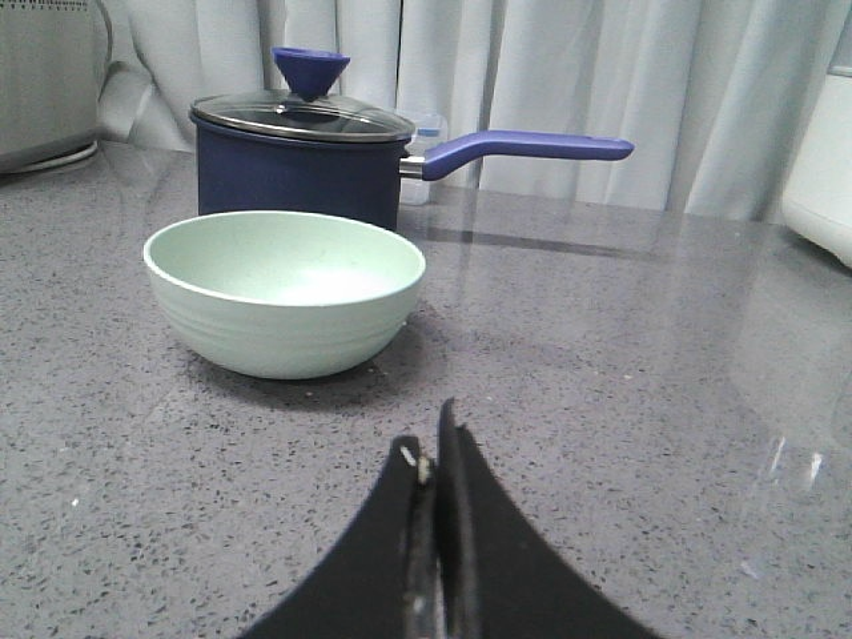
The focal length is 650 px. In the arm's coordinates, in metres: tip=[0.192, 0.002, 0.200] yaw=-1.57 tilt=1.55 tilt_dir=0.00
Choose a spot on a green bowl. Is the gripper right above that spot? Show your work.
Green bowl: pixel (285, 290)
Spot straight below the gripper: below the picture
Gap right in the picture ≈ -0.081 m
Gap up in the picture ≈ 0.262 m
Picture right, in the arm's axes = (cos(yaw), sin(yaw)) = (cos(-1.57), sin(-1.57)) = (0.001, -1.000)
Picture up, in the arm's axes = (-sin(yaw), cos(yaw)) = (1.000, 0.001)
Move = gap right · picture right + gap up · picture up = -0.081 · (0.001, -1.000) + 0.262 · (1.000, 0.001) = (0.262, 0.081) m
New position = tip + move = (0.192, 0.002) + (0.262, 0.081) = (0.454, 0.083) m
Distance to move = √(0.262² + 0.081²) = 0.274 m
Lined up (within 0.02 m)? 0.274 ≥ 0.02, so no
